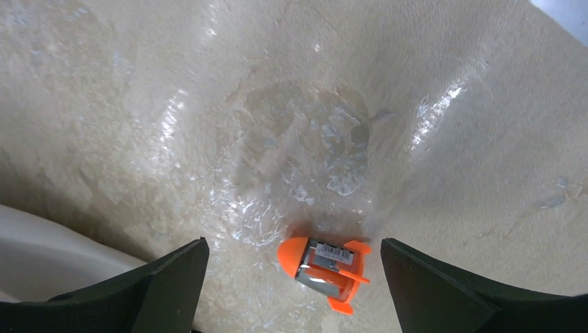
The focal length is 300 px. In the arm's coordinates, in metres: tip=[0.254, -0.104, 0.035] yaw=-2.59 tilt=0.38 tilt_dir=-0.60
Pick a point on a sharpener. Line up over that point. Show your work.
Sharpener: pixel (322, 267)
Going straight down, the gripper lands at: (302, 213)
Offset right in the image ≈ 0.013 m
Offset up in the image ≈ -0.020 m
Image right, in the arm's axes = (cos(yaw), sin(yaw)) = (cos(-2.59), sin(-2.59)) = (-0.852, -0.524)
Image up, in the arm's axes = (-sin(yaw), cos(yaw)) = (0.524, -0.852)
Move = offset right · image right + offset up · image up = 0.013 · (-0.852, -0.524) + (-0.020) · (0.524, -0.852) = (-0.022, 0.010) m
Target = tip + move = (0.254, -0.104) + (-0.022, 0.010) = (0.232, -0.094) m
Distance to move = √((-0.022)² + 0.010²) = 0.024 m
Already lined up (within 0.02 m)? 0.024 ≥ 0.02, so no
